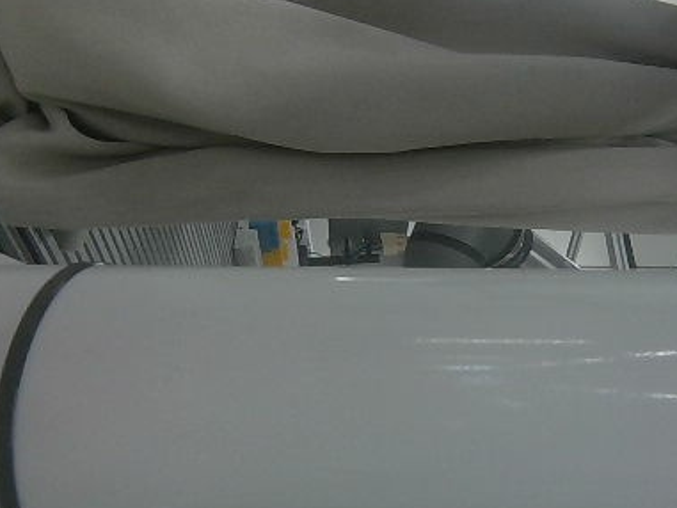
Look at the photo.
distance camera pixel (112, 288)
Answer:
328 millimeters
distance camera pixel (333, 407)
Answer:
293 millimeters
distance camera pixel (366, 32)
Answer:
653 millimeters
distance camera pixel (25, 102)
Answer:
672 millimeters
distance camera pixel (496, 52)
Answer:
687 millimeters
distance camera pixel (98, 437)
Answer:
298 millimeters
